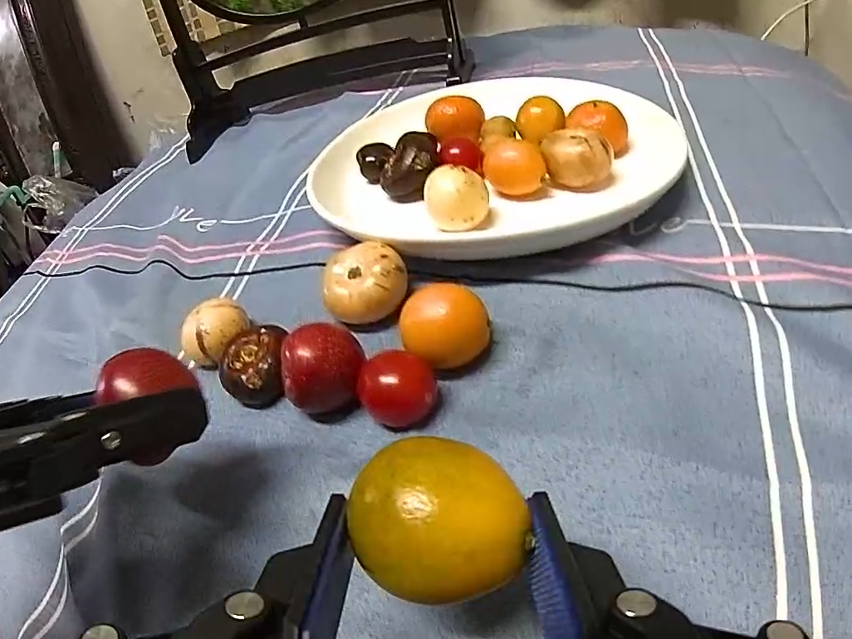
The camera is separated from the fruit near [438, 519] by 10 centimetres.
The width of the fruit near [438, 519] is 4 centimetres.
